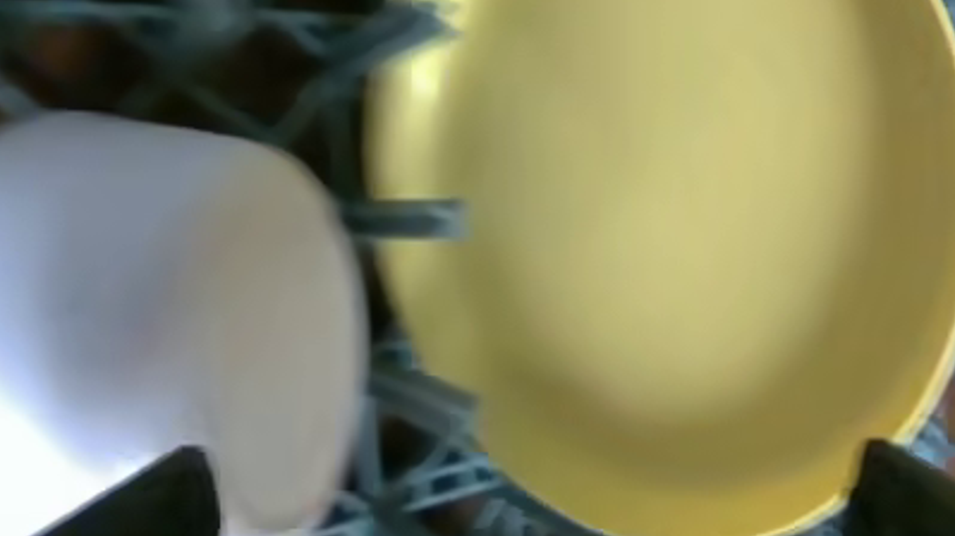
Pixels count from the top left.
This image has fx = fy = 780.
Question: If the camera pans steadily, which direction, left or right, makes the white-pinkish bowl seen at (x=96, y=364) drop out of view soonest? Answer in JSON.
Answer: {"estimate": "right"}

Question: Would you need to add to the yellow plate seen at (x=683, y=161)'s x-coordinate to reach the centre's x? Answer in JSON.
Answer: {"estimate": "no"}

Question: If you covered the half of the photo that does show the part of the yellow plate seen at (x=683, y=161), which half would stay visible, left or right? Answer in JSON.
Answer: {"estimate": "left"}

Question: Which thirds line would the white-pinkish bowl seen at (x=96, y=364) have to cross the centre of the frame to reach: left or right? Answer in JSON.
Answer: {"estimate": "right"}

